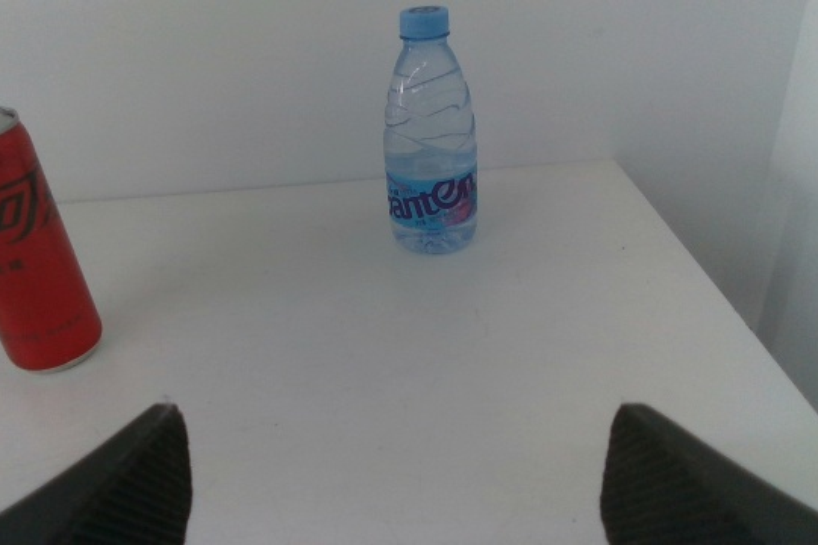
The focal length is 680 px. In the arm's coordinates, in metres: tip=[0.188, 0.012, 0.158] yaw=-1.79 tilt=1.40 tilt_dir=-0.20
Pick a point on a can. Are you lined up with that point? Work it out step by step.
Can: at (9, 244)
Where the gripper would land if it went straight down: below the image
Error right in the image ≈ -0.200 m
Error up in the image ≈ 0.236 m
Image right, in the arm's axes = (cos(yaw), sin(yaw)) = (cos(-1.79), sin(-1.79)) = (-0.217, -0.976)
Image up, in the arm's axes = (-sin(yaw), cos(yaw)) = (0.976, -0.217)
Move = error right × image right + error up × image up = -0.200 × (-0.217, -0.976) + 0.236 × (0.976, -0.217) = (0.274, 0.144) m
New position = tip + move = (0.188, 0.012) + (0.274, 0.144) = (0.462, 0.156) m
Length of the move = √(0.274² + 0.144²) = 0.310 m
Lined up (within 0.02 m)? 0.310 ≥ 0.02, so no
